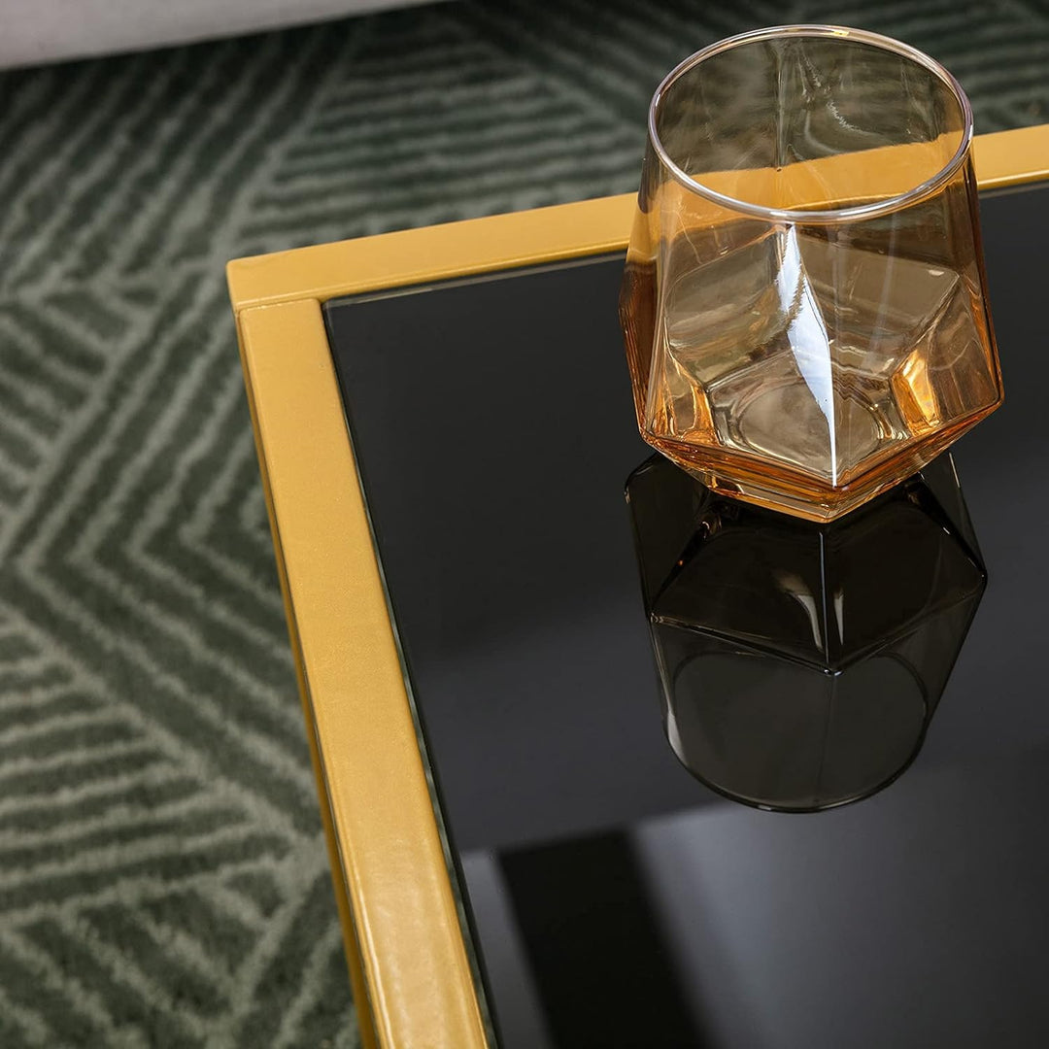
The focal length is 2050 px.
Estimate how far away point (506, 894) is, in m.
0.45
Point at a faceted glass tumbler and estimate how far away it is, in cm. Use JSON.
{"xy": [809, 269], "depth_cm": 45.9}
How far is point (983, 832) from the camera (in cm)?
45.2
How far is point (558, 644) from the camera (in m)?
0.50
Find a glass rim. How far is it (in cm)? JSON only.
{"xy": [815, 213], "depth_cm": 43.0}
